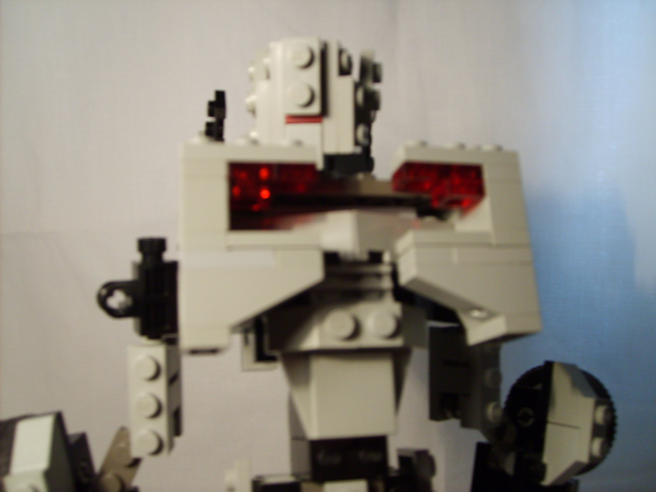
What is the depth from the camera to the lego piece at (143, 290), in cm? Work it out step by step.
Edges: (149, 238), (149, 339)
Real size across the line of sight ~ 2.2 cm
Apparent size = 339 - 238 = 101 px
Focal length ~ 660 px
Distance = focal length * real size / apparent size = 660 * 2.2 / 101 = 14.4 cm
